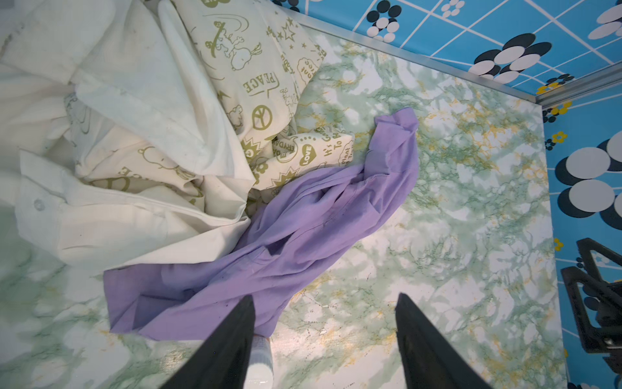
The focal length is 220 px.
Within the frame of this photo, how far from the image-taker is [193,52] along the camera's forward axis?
0.791 ft

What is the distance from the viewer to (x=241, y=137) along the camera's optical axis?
260 millimetres

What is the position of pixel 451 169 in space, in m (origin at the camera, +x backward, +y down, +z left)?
(-0.483, -0.022, -0.280)

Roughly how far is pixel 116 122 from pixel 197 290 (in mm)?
184

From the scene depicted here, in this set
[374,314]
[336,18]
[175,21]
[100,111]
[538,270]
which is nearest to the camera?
[100,111]

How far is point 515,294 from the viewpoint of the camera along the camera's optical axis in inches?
19.75

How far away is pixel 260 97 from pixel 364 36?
0.324m

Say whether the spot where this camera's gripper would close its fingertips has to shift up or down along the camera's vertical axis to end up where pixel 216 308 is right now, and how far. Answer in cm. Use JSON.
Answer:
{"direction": "down", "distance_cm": 8.6}

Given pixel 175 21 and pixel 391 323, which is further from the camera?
pixel 391 323

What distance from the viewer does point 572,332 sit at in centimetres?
53.0

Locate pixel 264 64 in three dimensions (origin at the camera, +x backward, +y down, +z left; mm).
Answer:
(-276, -138, 77)

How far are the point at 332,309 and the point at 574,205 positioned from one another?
700 mm

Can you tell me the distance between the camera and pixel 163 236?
235mm

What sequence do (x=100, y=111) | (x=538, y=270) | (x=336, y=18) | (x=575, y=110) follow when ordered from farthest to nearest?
1. (x=575, y=110)
2. (x=538, y=270)
3. (x=336, y=18)
4. (x=100, y=111)

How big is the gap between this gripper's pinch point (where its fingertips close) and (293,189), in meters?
0.204

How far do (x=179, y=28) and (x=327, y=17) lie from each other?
302mm

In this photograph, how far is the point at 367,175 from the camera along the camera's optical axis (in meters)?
0.353

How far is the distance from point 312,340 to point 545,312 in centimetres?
58.6

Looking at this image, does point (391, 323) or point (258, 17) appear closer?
point (258, 17)

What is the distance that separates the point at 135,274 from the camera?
28.4 centimetres

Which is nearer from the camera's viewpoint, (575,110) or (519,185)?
(519,185)

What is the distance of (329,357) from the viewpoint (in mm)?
352

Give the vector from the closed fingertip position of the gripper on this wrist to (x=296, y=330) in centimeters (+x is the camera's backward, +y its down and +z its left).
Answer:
(-24.7, 17.0, 4.3)

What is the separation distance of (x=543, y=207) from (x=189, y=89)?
2.658 feet

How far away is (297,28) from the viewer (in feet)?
1.143

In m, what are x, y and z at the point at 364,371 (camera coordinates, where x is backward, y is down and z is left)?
(-0.368, 0.303, -0.068)

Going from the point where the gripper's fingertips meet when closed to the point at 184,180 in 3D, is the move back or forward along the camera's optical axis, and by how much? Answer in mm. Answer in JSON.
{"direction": "forward", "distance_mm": 130}
